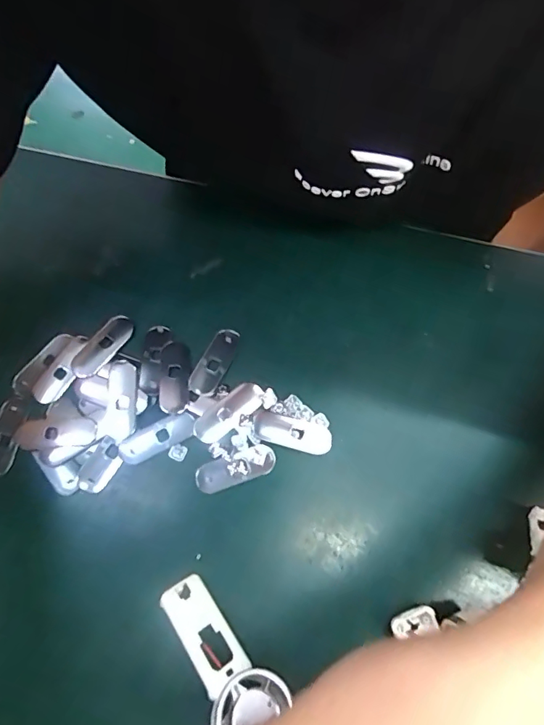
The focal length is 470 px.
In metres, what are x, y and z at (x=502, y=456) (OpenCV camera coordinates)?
(0.154, 0.063, 0.313)

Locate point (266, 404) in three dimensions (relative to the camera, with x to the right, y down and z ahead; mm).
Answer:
(-3, 28, 310)

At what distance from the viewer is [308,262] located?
336 mm

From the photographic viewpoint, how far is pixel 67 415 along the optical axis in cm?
30.4

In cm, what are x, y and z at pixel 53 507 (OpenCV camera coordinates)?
(-13.4, 8.9, 28.8)

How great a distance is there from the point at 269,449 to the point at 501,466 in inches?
6.14

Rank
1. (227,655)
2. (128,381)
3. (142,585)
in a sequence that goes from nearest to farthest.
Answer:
(227,655) < (142,585) < (128,381)

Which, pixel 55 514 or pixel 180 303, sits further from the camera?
pixel 180 303

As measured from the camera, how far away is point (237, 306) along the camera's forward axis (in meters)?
0.331

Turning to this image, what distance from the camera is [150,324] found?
32.9 cm

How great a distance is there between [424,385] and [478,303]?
0.073 m

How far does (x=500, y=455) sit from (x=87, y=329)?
0.294 meters

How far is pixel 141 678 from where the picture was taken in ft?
0.863

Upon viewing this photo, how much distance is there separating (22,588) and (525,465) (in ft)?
1.051

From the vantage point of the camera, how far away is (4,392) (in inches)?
12.06

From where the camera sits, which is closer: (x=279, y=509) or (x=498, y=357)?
(x=279, y=509)

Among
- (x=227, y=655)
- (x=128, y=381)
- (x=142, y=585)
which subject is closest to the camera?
(x=227, y=655)

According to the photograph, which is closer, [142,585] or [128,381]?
[142,585]

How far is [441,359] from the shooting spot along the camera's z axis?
1.063 feet

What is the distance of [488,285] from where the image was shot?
0.337 metres

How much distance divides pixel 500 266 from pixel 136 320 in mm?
264

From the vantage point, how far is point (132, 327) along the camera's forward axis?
0.326m

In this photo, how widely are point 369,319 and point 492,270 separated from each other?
9.8 cm
